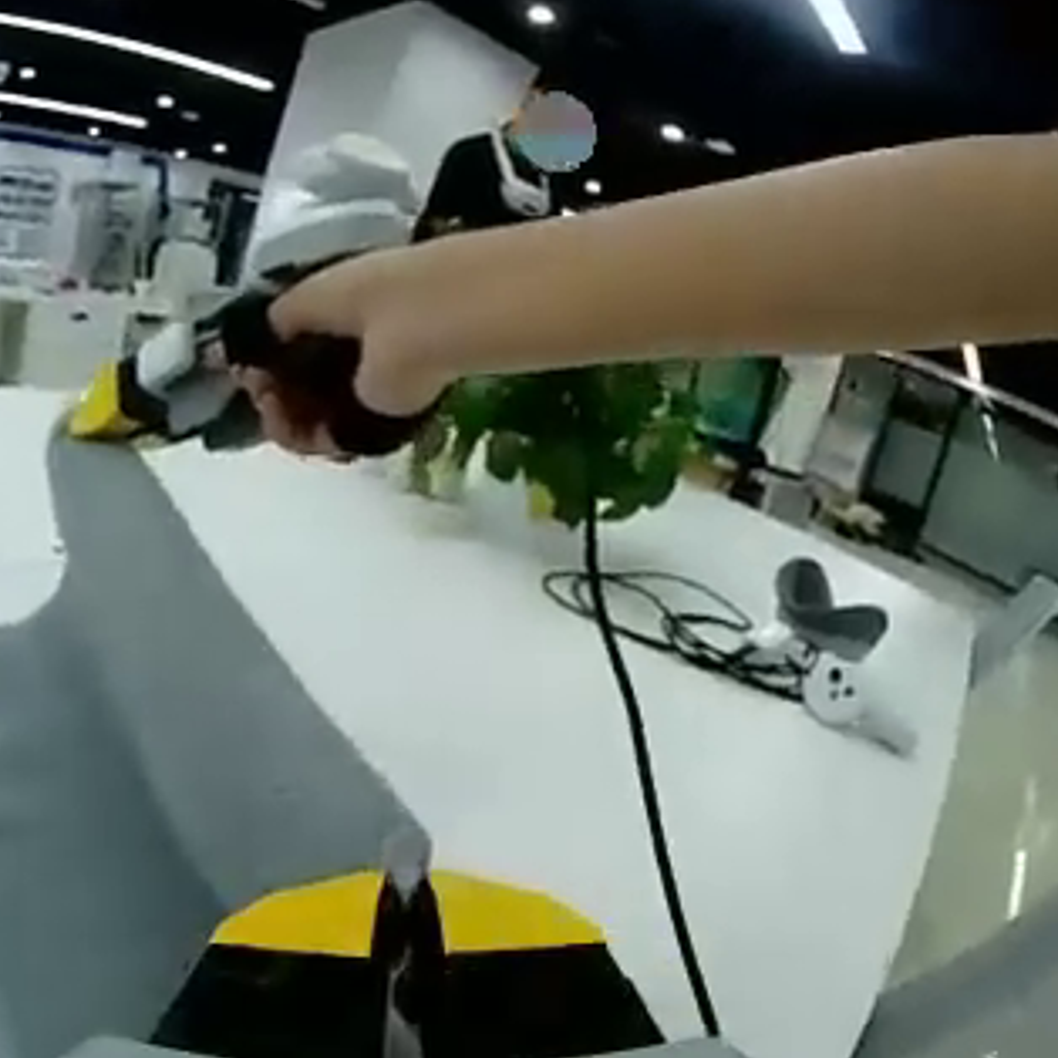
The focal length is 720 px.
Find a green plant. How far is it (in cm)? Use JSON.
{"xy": [598, 436], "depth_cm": 74.2}
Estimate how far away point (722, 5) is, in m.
2.362
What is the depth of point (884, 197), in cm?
16.4
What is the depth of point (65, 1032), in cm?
17.6
